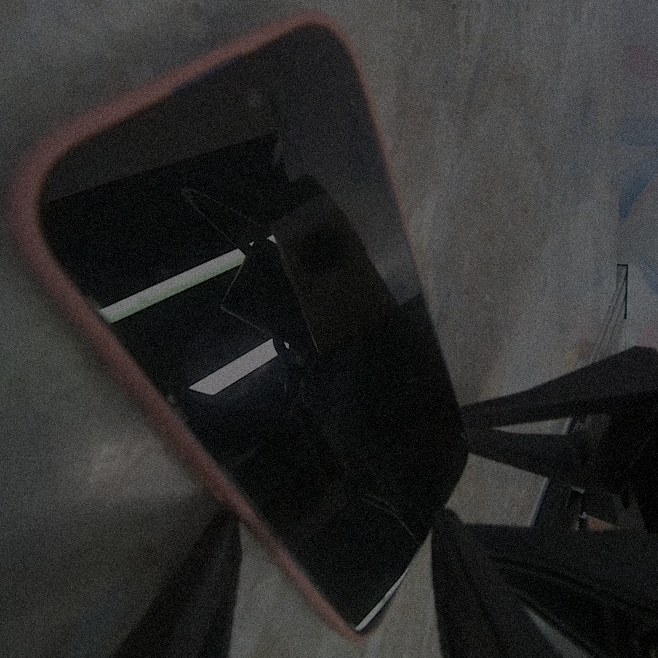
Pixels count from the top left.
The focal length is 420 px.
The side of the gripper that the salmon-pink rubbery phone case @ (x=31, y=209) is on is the left.
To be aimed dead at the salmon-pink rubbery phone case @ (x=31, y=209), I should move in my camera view up.
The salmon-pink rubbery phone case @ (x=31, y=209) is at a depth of 62 millimetres.
